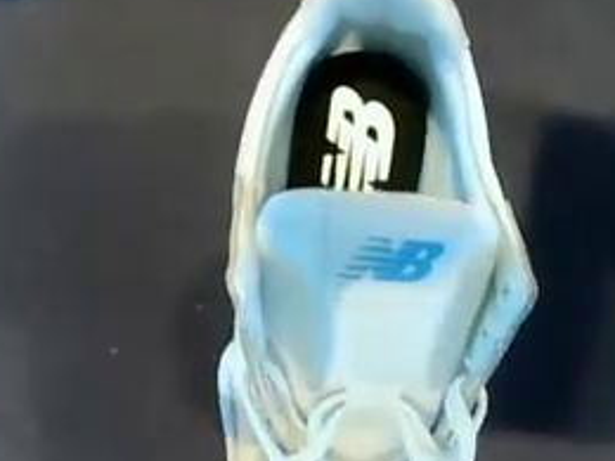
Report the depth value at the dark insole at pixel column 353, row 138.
Looking through the camera, the dark insole at pixel column 353, row 138 is about 215 mm away.
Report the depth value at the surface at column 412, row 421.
Looking through the camera, the surface at column 412, row 421 is about 141 mm away.
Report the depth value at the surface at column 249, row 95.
Looking through the camera, the surface at column 249, row 95 is about 259 mm away.
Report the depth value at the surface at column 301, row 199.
Looking through the camera, the surface at column 301, row 199 is about 129 mm away.
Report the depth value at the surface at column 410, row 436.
Looking through the camera, the surface at column 410, row 436 is about 140 mm away.
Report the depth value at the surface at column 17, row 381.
Looking through the camera, the surface at column 17, row 381 is about 247 mm away.
